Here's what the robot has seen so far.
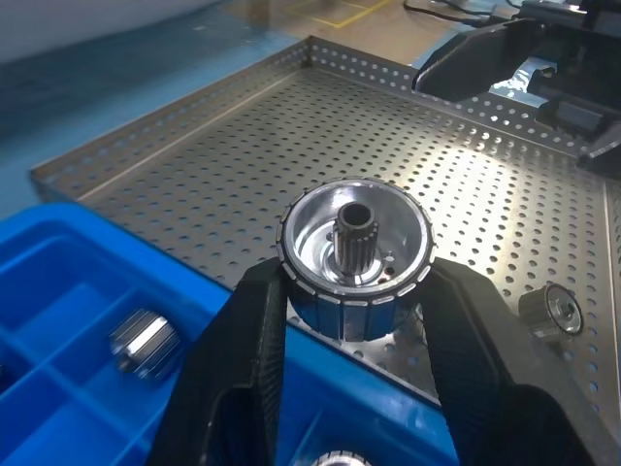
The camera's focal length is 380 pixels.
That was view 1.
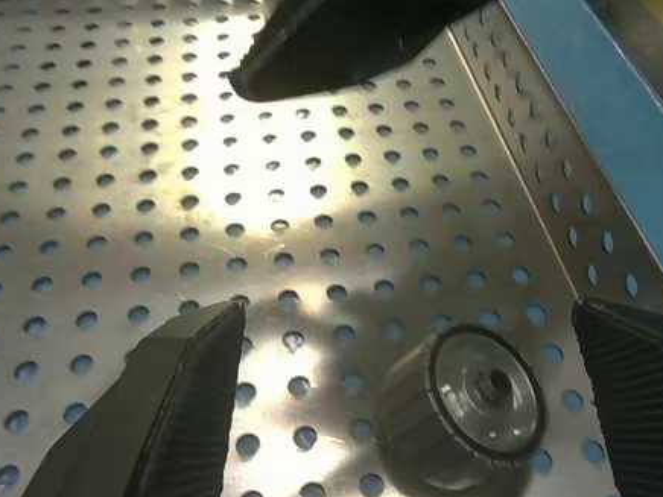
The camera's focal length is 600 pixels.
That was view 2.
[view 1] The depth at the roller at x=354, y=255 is 0.09 m.
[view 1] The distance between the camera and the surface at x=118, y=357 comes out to 0.20 m.
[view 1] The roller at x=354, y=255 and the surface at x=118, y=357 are 0.17 m apart.
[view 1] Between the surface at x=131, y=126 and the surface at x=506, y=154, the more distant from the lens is the surface at x=506, y=154.
